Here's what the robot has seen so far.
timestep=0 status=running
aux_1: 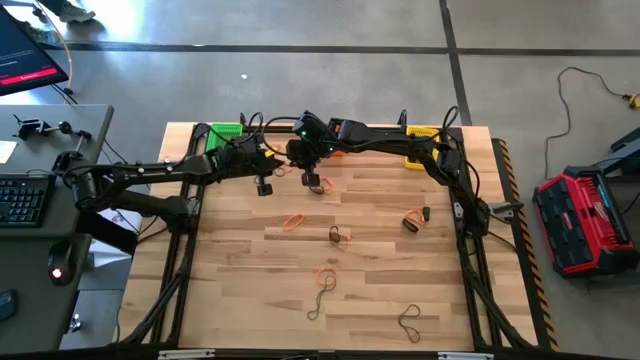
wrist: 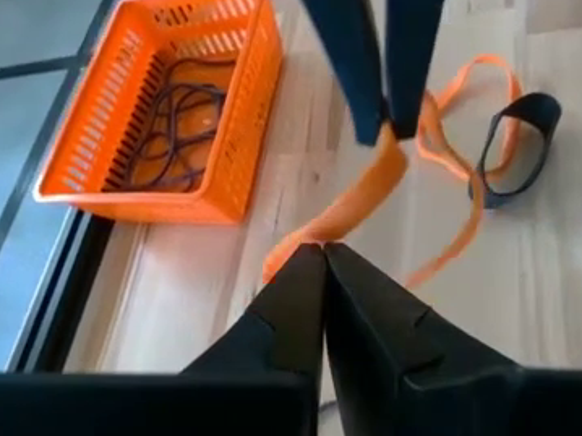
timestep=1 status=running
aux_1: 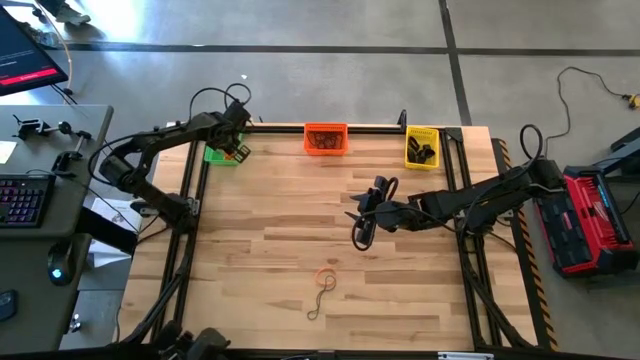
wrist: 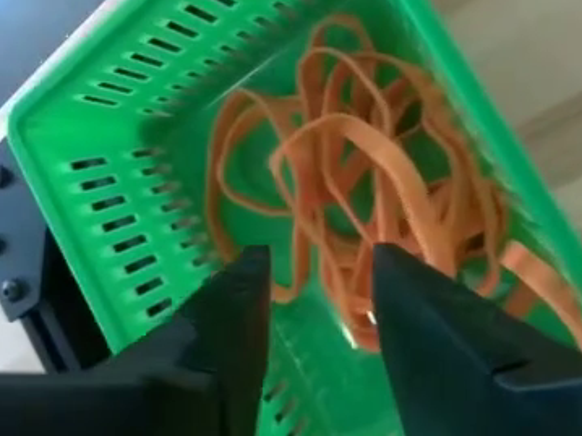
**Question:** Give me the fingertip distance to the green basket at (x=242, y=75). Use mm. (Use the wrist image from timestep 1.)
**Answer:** 85

